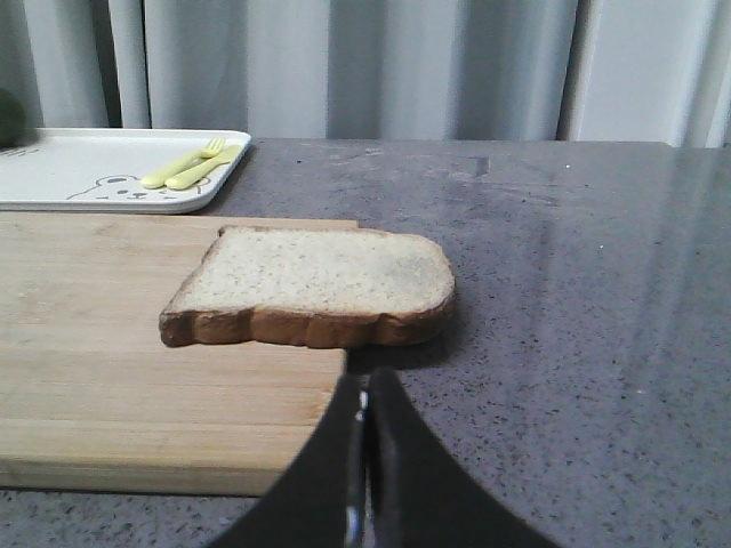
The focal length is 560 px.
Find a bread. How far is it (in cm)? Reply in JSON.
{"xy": [314, 284], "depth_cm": 28.5}
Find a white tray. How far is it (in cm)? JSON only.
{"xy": [69, 171], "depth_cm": 55.4}
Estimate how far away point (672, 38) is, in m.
0.656
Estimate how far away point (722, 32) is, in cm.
63.8
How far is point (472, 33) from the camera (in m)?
0.684
